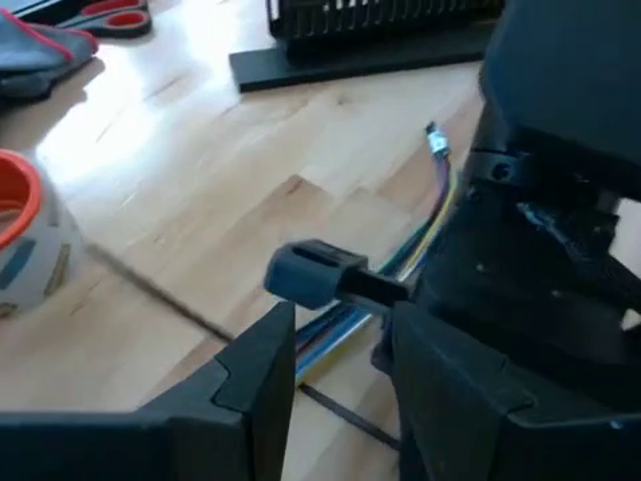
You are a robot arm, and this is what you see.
Could you work out how far sideways the hand has to go to line up with the scissors at (113, 26) (meters)?
Answer:
My estimate is 0.199m left.
Up or down relative to the camera picture to get the arm pointing at the scissors at (113, 26)?
Answer:
Head up to aim at the scissors at (113, 26).
After going 0.8m forward, am I still short of the scissors at (113, 26)? (yes/no)
Answer:
no
